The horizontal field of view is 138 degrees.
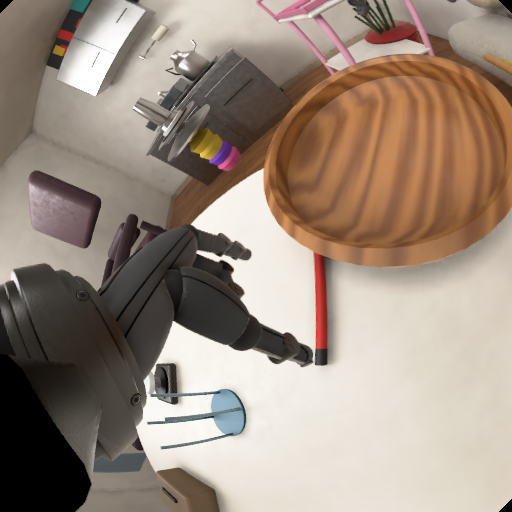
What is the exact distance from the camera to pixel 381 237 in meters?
0.217

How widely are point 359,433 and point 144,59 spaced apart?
10.261 ft

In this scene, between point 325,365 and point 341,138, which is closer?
point 325,365

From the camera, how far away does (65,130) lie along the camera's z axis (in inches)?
72.15

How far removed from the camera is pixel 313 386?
0.798ft

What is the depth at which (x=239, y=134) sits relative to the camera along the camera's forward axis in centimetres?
198.4

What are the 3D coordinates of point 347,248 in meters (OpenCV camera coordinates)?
(0.085, -0.007, 0.184)

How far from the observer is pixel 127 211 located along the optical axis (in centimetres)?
267.8

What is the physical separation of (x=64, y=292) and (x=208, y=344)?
17.30 inches

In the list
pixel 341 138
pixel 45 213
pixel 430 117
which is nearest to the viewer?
pixel 430 117

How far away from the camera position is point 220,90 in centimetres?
151.6

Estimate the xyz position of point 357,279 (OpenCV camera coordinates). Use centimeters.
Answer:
(13.2, 3.1, 25.3)

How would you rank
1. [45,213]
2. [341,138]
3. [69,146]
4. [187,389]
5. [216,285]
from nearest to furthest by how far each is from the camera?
[216,285] < [341,138] < [187,389] < [45,213] < [69,146]

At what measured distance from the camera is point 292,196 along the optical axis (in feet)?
1.037

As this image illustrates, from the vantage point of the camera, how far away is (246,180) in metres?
0.523

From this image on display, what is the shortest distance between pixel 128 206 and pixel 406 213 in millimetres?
3335

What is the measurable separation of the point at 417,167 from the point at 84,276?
279.6 centimetres

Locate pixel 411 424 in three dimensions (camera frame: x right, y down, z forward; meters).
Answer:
(0.173, 0.188, 0.137)

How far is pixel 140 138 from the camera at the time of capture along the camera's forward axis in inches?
94.11

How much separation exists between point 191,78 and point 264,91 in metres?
0.730

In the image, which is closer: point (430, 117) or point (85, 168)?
point (430, 117)

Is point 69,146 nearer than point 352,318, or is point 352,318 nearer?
point 352,318

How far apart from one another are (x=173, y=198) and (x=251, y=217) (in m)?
3.469
